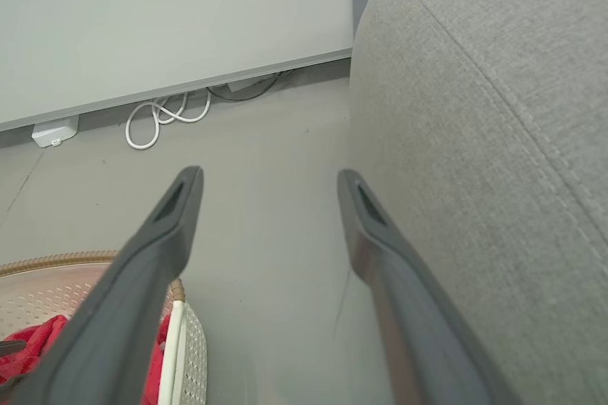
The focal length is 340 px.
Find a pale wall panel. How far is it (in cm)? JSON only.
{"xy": [109, 5], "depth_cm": 56.8}
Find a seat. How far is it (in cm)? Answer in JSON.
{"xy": [525, 122], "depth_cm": 14.0}
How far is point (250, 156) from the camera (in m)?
0.629
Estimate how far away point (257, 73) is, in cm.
69.1
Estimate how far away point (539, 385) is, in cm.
11.0
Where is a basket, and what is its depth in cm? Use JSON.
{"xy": [41, 260], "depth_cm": 36.2}
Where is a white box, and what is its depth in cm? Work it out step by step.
Location: (54, 130)
Edges: (32, 138), (77, 128)
Span in pixels = sqrt((77 - 32)**2 + (138 - 128)**2) = 46 px
True span ~ 10.0 cm
Depth = focal length * true span / span in pixels = 340 * 10.0 / 46 = 73.9 cm
